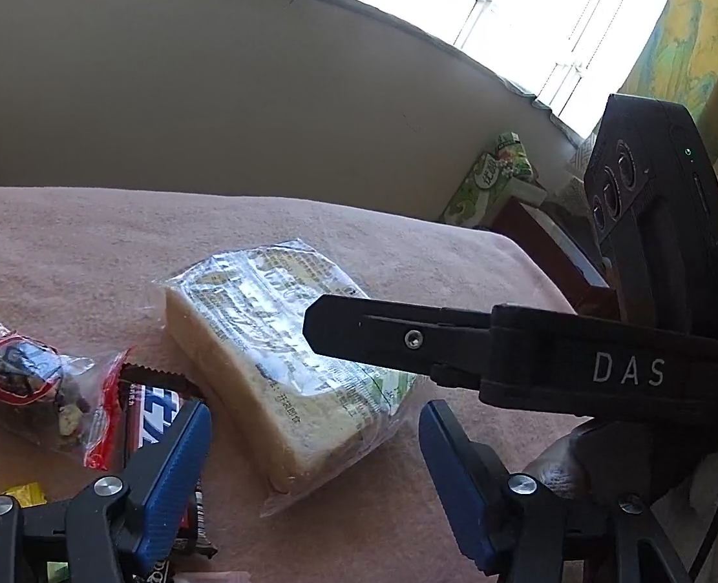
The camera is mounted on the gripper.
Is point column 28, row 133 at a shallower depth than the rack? Not in the image.
Point to a dark chocolate bar, then give the depth in cm. column 158, row 410, 12.7 centimetres
Judge whether point column 636, row 237 lies more than 20 centimetres away from the camera. No.
